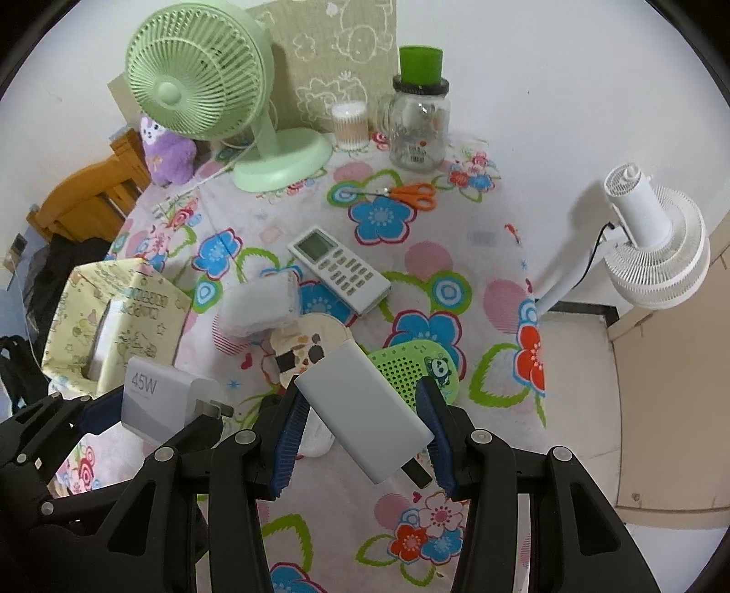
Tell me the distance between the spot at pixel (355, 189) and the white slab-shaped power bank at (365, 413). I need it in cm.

Estimated: 34.0 cm.

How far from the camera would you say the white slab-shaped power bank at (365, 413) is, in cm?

The depth is 8.5 cm.

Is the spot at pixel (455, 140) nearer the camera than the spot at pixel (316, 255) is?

No

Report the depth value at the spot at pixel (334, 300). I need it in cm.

The spot at pixel (334, 300) sits about 28.9 cm away.

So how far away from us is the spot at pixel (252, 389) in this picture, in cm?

The depth is 25.3 cm.

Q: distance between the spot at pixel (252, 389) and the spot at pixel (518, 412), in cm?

Approximately 25.7 cm.

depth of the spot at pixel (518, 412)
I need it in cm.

Somewhere near 22.3 cm.

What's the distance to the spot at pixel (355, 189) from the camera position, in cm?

36.0 cm or so.

